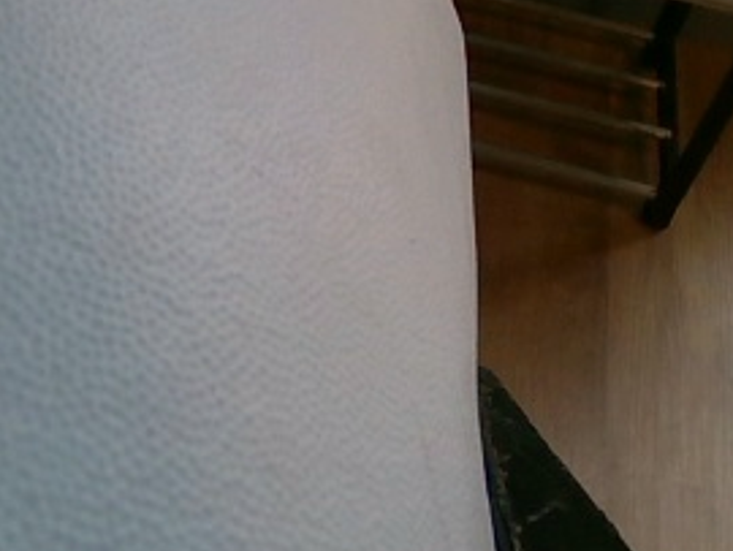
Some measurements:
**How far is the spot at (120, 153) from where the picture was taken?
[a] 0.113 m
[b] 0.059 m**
[b]

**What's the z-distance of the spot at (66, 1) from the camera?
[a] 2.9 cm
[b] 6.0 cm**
[b]

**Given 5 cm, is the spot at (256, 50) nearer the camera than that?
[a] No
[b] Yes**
[a]

